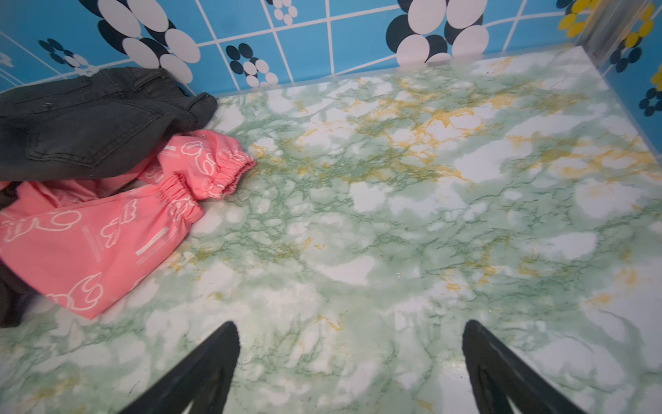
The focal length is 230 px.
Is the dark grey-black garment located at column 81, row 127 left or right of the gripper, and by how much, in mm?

Left: 354mm.

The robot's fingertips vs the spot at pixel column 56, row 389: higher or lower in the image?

Higher.

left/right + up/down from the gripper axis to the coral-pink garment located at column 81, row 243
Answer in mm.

Left: 319mm, down: 82mm.

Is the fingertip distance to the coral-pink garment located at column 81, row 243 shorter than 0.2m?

Nope.

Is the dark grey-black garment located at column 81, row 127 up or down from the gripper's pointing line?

Up.

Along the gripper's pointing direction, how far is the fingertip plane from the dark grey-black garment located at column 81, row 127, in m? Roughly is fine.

0.26m.

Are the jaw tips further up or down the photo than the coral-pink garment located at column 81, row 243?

Down.

